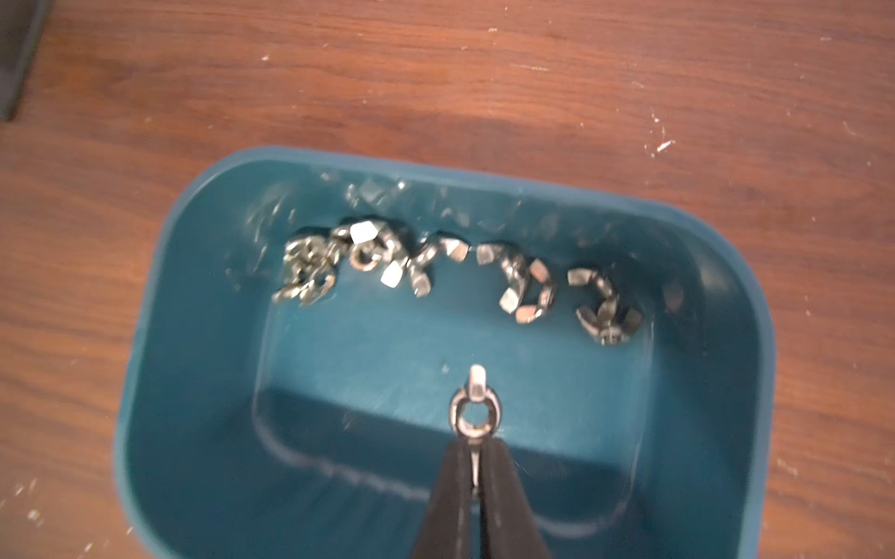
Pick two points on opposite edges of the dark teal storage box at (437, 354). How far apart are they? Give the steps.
Real span ≈ 25.2 cm
Opposite edges: (132, 351), (774, 359)
Span in pixels = √((774 - 132)² + (359 - 351)²) = 642 px
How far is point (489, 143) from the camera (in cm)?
20.1
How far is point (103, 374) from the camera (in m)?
0.210
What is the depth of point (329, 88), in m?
0.217
